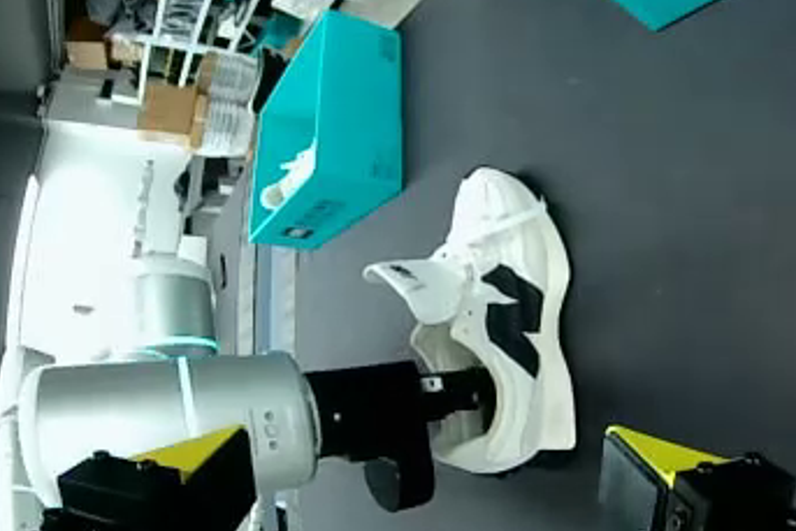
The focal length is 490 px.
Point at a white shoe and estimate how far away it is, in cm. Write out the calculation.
Location: (486, 295)
Endpoints: (452, 229), (538, 451)
Size in the image = sqrt((538 - 452)**2 + (451 - 229)**2) = 238 px
True size ~ 21.5 cm
Depth = focal length * true size / size in the image = 490 * 21.5 / 238 = 44.3 cm
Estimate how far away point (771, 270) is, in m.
0.273
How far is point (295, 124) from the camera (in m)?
1.010
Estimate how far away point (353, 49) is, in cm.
70.7
